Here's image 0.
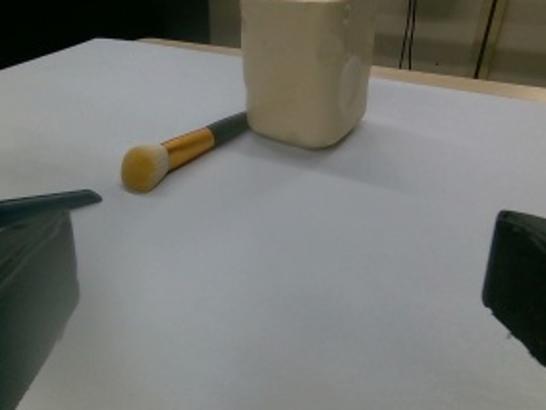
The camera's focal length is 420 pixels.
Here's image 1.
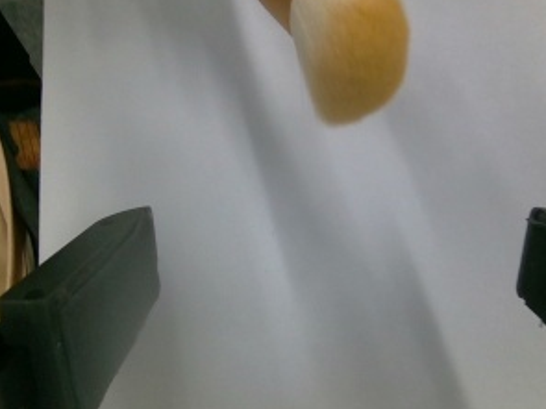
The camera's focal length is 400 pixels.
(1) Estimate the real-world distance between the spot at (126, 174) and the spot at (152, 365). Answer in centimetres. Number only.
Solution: 7.7
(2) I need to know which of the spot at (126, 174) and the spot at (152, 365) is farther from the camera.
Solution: spot at (126, 174)
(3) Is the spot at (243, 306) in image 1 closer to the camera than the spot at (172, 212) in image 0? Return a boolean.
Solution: true
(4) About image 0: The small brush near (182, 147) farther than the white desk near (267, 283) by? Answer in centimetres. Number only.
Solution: 9.0
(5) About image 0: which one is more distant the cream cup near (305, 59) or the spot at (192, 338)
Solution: cream cup near (305, 59)
